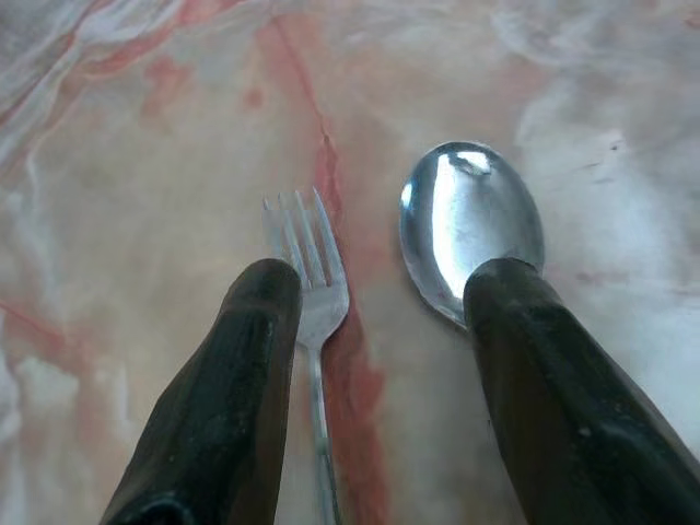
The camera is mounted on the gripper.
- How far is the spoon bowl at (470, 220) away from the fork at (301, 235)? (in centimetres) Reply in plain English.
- Going straight from the spoon bowl at (470, 220) to the fork at (301, 235) covers 6.0 centimeters.
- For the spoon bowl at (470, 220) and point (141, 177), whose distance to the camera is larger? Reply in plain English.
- Between the spoon bowl at (470, 220) and point (141, 177), the object deeper in the scene is point (141, 177).
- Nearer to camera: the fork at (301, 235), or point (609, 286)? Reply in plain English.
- Measured from the camera, the closer of the fork at (301, 235) and point (609, 286) is point (609, 286).
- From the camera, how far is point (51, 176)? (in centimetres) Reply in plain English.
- Point (51, 176) is at a depth of 23.0 centimeters.
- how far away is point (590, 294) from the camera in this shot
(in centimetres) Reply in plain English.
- The depth of point (590, 294) is 11.9 centimeters.
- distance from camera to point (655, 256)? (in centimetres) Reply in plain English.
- The distance between the lens and point (655, 256) is 11.8 centimeters.
